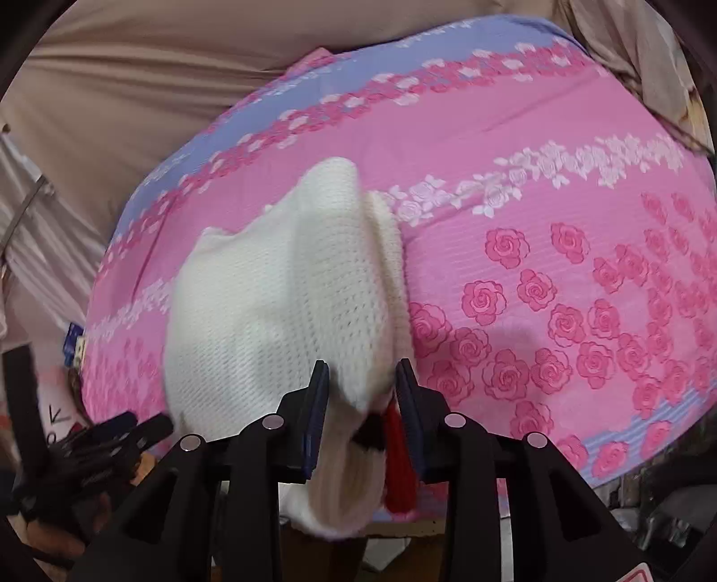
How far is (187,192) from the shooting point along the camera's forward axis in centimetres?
47.8

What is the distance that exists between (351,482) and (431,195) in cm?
23.9

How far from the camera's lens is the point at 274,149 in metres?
0.388

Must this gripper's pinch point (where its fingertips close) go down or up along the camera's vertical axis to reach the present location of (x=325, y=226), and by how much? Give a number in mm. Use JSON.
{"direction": "up", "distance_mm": 82}

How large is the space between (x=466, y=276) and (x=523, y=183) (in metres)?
0.114

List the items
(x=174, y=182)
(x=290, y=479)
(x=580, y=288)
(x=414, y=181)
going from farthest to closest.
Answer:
(x=174, y=182), (x=414, y=181), (x=580, y=288), (x=290, y=479)

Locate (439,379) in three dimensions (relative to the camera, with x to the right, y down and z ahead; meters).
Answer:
(0.056, 0.054, 0.183)

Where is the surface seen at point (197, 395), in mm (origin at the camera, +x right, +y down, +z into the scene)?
(-121, 70, 175)

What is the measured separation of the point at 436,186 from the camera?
9.57 inches

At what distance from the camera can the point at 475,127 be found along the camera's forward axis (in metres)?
0.255

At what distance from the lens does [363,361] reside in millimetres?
128

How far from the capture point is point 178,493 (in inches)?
1.77

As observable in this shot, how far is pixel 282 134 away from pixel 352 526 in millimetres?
517

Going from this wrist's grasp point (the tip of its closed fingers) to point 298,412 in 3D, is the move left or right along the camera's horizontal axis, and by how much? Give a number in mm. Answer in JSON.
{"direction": "left", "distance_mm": 22}

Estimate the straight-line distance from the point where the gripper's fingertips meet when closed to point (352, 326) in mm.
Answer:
26

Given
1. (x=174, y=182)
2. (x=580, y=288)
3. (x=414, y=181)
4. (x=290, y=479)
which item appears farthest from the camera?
(x=174, y=182)

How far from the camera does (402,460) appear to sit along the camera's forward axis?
0.469ft

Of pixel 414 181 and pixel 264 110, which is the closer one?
pixel 414 181

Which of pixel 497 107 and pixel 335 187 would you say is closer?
pixel 335 187

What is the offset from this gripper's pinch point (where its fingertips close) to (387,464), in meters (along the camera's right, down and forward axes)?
(0.015, 0.058, 0.014)

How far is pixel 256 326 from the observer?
6.79 inches

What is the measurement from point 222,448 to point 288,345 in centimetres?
8.9

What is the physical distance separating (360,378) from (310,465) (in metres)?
0.061

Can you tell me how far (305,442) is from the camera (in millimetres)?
73

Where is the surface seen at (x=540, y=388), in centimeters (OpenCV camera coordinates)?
(12.2, 5.8, 15.2)

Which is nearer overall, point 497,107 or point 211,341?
point 211,341

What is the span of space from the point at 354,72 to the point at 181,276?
47.9 cm
